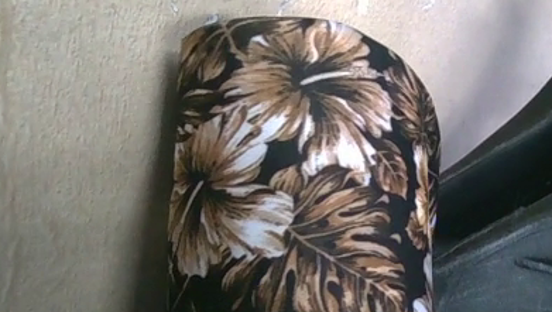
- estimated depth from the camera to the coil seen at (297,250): 4.2 inches
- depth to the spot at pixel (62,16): 4.4 inches
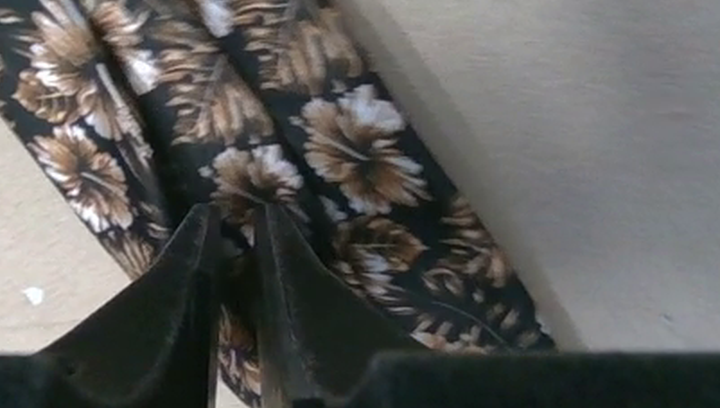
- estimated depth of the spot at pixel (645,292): 5.9 inches
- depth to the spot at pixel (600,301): 6.0 inches
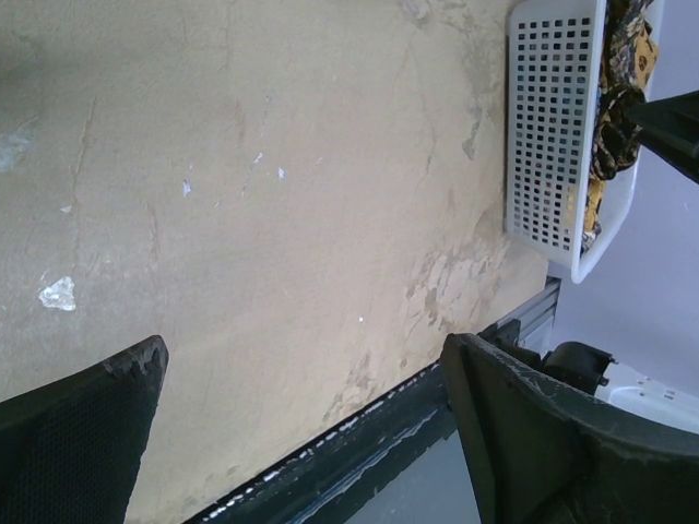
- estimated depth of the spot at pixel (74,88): 8.2 inches
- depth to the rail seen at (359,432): 18.0 inches
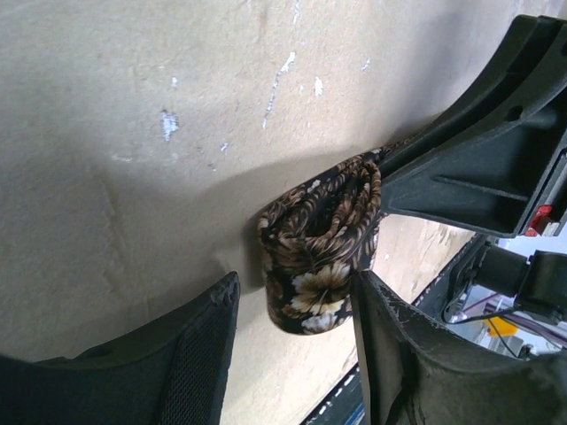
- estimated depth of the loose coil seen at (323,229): 6.0 inches
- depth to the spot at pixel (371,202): 6.5 inches
